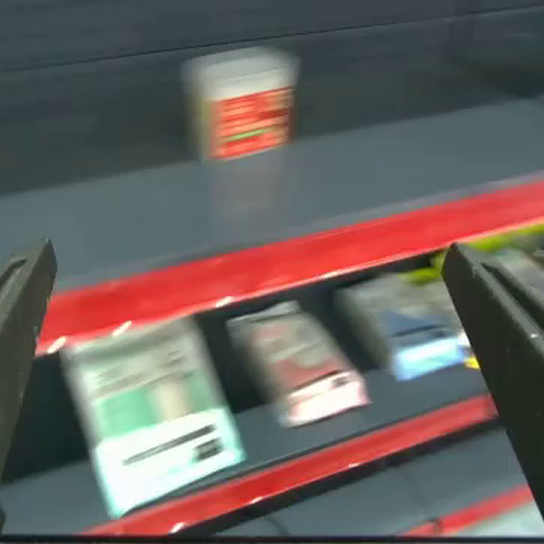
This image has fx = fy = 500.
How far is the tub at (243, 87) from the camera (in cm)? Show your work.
Real size: about 10.1 cm
Opposite edges: (237, 51), (255, 153)
Size in pixels = sqrt((255 - 237)^2 + (153 - 51)^2) = 104 px
Depth = focal length * real size / size in pixels = 500 * 10.1 / 104 = 48.6 cm
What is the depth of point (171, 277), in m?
0.383
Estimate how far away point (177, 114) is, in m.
0.579
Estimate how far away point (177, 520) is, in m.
0.670
